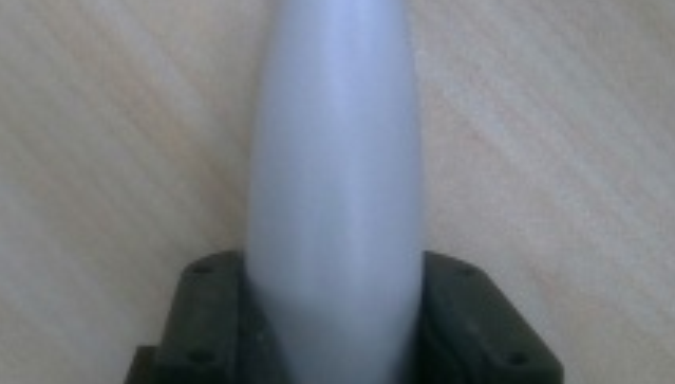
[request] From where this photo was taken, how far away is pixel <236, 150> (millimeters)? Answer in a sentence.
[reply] The z-distance from the camera to pixel <236, 150> is 109 mm.
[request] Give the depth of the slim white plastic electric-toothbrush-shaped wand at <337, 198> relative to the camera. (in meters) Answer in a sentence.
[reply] The range from the camera to the slim white plastic electric-toothbrush-shaped wand at <337, 198> is 0.082 m.
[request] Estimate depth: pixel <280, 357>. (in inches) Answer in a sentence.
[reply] The camera sees pixel <280, 357> at a depth of 3.3 in.
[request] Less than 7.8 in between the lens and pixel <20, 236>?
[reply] yes
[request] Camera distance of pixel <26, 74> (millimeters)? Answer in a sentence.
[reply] Along the camera's viewing axis, pixel <26, 74> is 105 mm out.
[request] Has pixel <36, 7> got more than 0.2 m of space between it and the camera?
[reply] no
